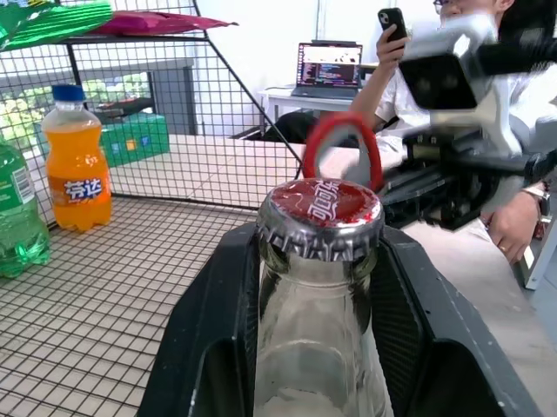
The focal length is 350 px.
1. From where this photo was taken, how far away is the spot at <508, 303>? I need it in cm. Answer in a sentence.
Seen from the camera, the spot at <508, 303> lies at a depth of 29.6cm.
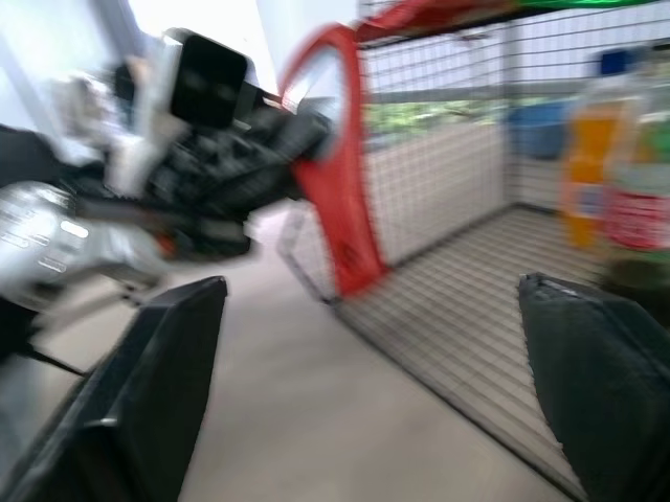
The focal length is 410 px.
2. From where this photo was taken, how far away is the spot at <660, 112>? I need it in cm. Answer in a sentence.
Seen from the camera, the spot at <660, 112> lies at a depth of 21.5cm.
